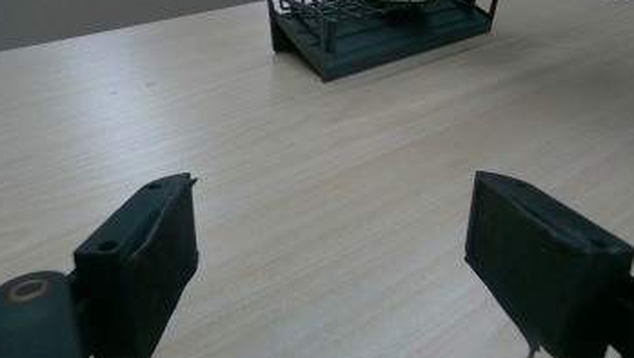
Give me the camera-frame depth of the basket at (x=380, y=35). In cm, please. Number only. 39.4
